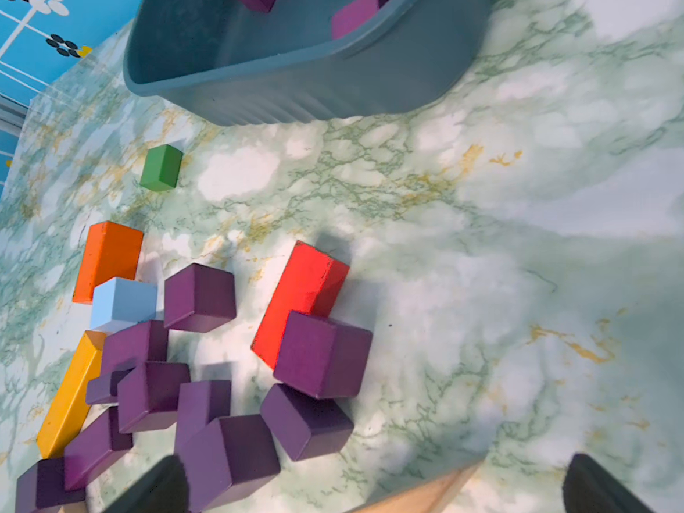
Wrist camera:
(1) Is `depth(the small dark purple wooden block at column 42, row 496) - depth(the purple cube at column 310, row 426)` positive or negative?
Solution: positive
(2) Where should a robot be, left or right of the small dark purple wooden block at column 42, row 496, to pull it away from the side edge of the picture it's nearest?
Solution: right
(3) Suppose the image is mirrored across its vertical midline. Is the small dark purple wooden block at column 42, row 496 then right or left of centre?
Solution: right
